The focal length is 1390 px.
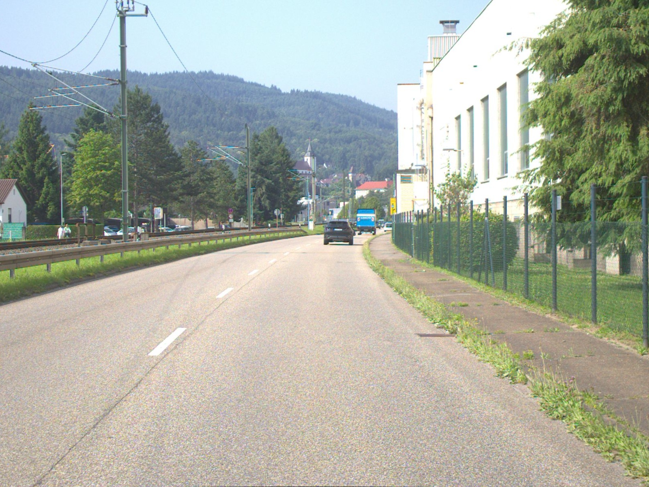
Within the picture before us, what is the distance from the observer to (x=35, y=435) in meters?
9.76

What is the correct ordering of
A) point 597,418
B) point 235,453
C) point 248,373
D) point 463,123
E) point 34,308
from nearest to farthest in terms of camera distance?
point 235,453 < point 597,418 < point 248,373 < point 34,308 < point 463,123

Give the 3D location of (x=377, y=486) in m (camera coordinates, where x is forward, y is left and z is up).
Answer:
(8.03, -0.31, -1.39)

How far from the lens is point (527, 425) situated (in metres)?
10.6

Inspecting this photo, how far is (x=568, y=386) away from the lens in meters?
11.3

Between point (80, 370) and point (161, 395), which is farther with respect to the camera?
point (80, 370)

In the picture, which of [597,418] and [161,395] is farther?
[161,395]

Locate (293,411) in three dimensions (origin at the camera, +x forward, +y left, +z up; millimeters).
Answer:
(11184, 254, -1340)

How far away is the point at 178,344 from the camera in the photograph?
1705 cm

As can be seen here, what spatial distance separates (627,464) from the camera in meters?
8.84

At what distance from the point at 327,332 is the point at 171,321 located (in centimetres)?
266

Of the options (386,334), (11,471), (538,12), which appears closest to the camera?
(11,471)

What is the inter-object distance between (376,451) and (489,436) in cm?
114

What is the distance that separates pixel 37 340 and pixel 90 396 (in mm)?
5583

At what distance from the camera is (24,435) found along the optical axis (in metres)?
9.73

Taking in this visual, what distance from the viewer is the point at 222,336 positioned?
18556 mm

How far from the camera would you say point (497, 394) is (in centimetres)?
1260

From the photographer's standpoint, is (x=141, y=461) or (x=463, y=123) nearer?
(x=141, y=461)

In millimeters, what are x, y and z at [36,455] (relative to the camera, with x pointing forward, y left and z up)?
(8909, 1849, -1352)

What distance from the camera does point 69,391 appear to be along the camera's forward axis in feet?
40.4

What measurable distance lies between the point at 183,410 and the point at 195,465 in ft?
8.73

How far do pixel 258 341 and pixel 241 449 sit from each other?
847cm

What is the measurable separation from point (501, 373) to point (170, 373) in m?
3.40
